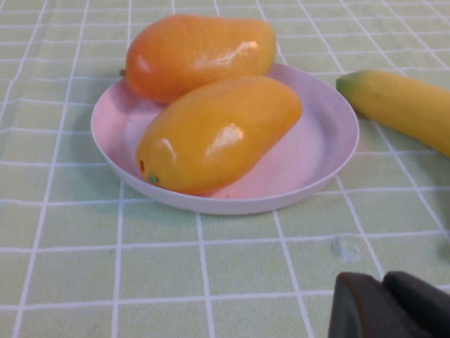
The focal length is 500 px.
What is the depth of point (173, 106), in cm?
31.1
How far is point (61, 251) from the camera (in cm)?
29.0
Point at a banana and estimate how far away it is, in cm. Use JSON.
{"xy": [412, 106], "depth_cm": 35.3}
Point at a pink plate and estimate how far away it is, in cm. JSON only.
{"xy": [304, 161], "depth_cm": 34.9}
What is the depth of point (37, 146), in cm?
36.7
